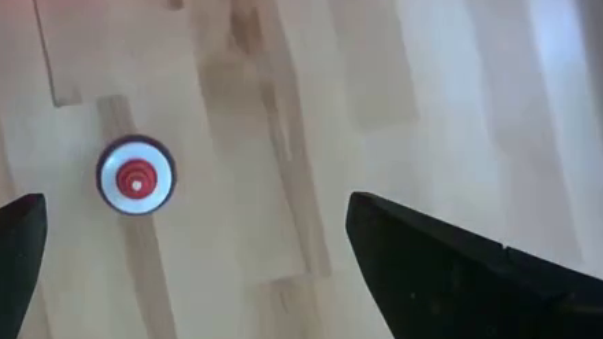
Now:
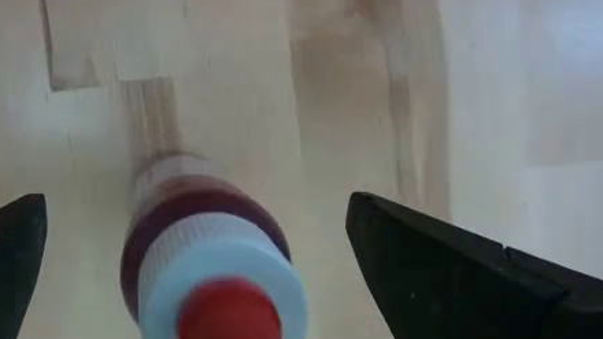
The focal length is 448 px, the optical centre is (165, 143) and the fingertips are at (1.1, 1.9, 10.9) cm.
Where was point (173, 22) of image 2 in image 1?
[124, 61]
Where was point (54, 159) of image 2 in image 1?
[58, 149]
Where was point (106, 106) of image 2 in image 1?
[88, 114]
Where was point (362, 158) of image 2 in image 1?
[250, 135]
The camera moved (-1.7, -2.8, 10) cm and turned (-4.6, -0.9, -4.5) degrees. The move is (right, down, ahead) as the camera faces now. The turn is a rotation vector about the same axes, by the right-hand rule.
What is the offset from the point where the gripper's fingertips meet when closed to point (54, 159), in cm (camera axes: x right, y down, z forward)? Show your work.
Match in image 1: (58, 149)
Lens distortion: small
Without the rotation = (58, 149) rotated by (4.6, 0.9, 4.5) degrees = (66, 105)
Shift in y = 105 - 159 = -54 px
Pixels from centre = 105 - 143 = -38 px
Depth = (focal length · move down - pixels from centre · move ahead) / shift = (448 · (-2.8) - (-38) · 10) / (-54) = (-1254.4 - (-380)) / (-54) = -874.4 / (-54) = 16.2 cm
Right of the camera = (x - centre x) · depth / focal length = (54 - 165) · 16.2 / 448 = -4.0 cm
Down from the camera = (y - centre y) · depth / focal length = (159 - 143) · 16.2 / 448 = 0.6 cm
Offset = (right, down, depth) - fingertips = (-4.0, 0.6, 16.2) - (1.1, 1.9, 10.9) = (-5.1, -1.3, 5.3) cm
Is that point where the fingertips would close? no
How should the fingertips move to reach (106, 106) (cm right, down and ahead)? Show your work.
Match in image 1: (88, 114)
Lens distortion: small
Without the rotation = (88, 114) rotated by (4.6, 0.9, 4.5) degrees = (99, 72)
Shift in y = 72 - 106 = -34 px
Pixels from centre = 72 - 143 = -71 px
Depth = (focal length · move down - pixels from centre · move ahead) / shift = (448 · (-2.8) - (-71) · 10) / (-34) = (-1254.4 - (-710)) / (-34) = -544.4 / (-34) = 16.0 cm
Right of the camera = (x - centre x) · depth / focal length = (106 - 165) · 16.0 / 448 = -2.1 cm
Down from the camera = (y - centre y) · depth / focal length = (106 - 143) · 16.0 / 448 = -1.3 cm
Offset = (right, down, depth) - fingertips = (-2.1, -1.3, 16.0) - (1.1, 1.9, 10.9) = (-3.2, -3.2, 5.1) cm
Is that point where the fingertips would close? no
